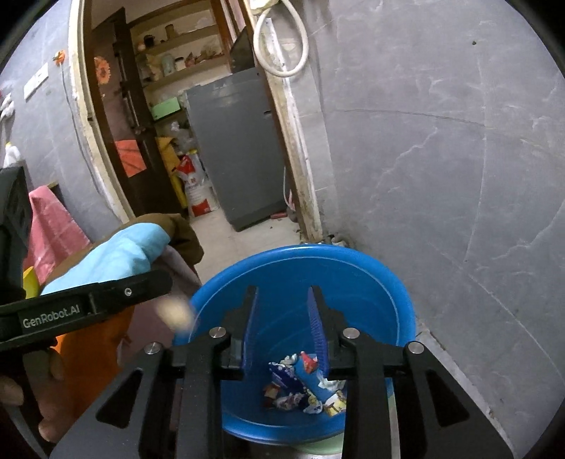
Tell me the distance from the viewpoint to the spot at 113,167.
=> around 61.7 centimeters
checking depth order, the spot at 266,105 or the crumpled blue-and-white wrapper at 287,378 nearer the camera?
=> the crumpled blue-and-white wrapper at 287,378
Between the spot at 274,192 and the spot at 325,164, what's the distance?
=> around 46.7 centimeters
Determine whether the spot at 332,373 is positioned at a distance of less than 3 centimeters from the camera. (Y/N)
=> N
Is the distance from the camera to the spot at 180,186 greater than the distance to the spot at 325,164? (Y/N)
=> Y
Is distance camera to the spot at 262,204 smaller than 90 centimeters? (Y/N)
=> N
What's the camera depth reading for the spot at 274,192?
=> around 120.8 centimeters
